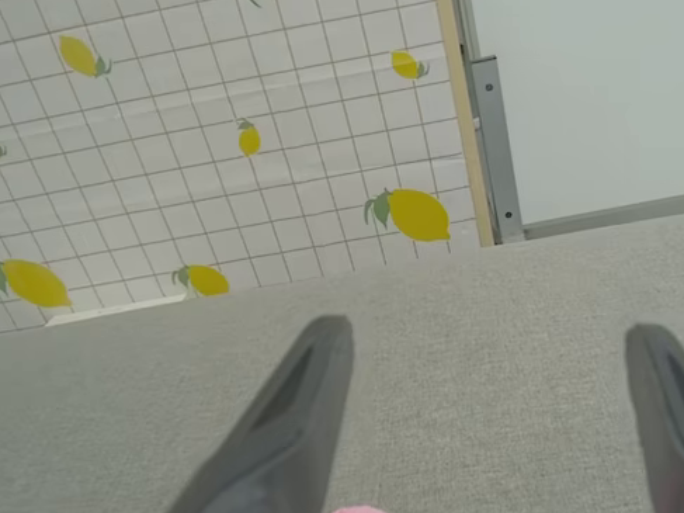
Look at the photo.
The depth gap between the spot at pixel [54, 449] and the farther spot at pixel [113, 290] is 73.2 cm.
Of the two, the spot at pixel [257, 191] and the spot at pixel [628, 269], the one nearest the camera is the spot at pixel [628, 269].
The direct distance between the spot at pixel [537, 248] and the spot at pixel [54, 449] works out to 31.0 cm.
